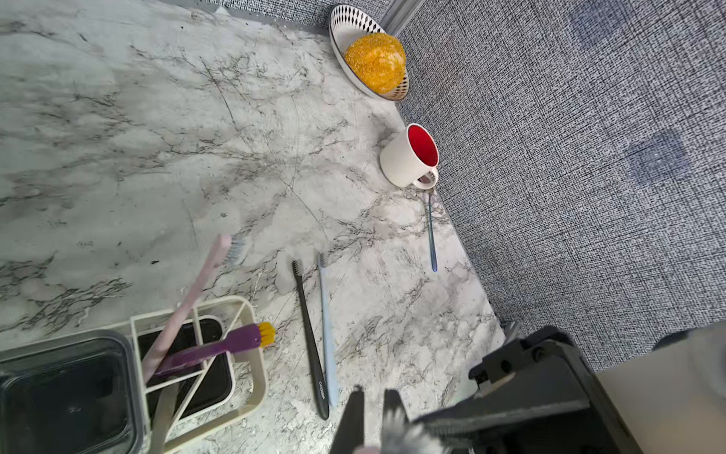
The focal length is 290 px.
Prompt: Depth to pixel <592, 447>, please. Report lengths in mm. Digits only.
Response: 101

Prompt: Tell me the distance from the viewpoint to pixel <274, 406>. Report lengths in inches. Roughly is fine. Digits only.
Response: 12

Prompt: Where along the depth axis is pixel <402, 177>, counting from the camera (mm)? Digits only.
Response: 529

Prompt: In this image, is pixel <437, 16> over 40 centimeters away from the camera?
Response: yes

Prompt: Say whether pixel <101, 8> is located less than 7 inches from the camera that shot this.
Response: no

